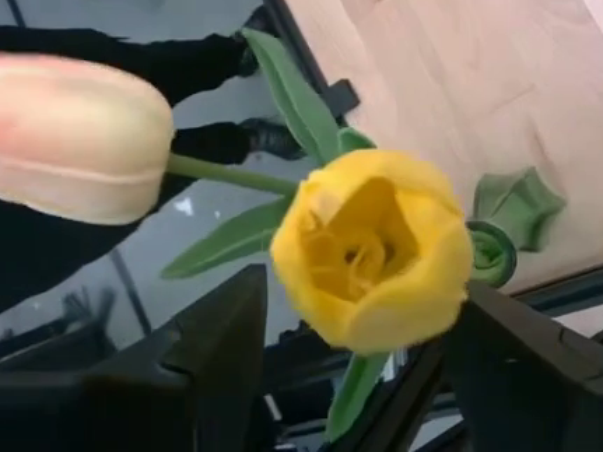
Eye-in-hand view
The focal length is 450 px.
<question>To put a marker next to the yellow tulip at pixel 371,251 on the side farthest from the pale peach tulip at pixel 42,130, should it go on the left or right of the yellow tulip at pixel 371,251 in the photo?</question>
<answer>right</answer>
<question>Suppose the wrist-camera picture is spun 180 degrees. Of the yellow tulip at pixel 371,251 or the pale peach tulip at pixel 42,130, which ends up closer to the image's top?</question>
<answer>the yellow tulip</answer>
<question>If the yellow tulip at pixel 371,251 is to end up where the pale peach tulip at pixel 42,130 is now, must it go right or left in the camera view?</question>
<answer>left</answer>
